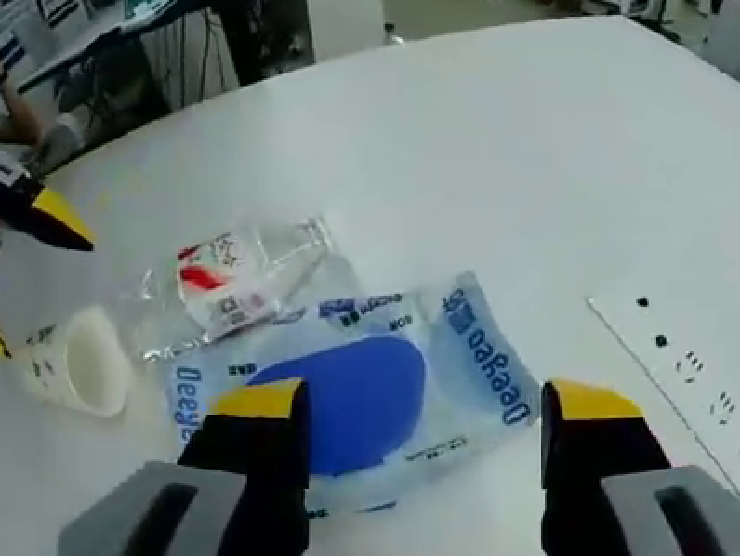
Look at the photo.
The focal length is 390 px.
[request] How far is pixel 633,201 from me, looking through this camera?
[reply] 28 centimeters.
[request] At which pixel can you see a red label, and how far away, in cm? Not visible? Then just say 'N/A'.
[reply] 238,281, 22 centimeters
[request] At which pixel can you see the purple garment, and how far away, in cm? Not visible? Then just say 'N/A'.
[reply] N/A
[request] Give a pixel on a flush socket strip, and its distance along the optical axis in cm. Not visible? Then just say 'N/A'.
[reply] 722,408, 17 centimeters
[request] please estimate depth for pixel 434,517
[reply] 18 centimeters.
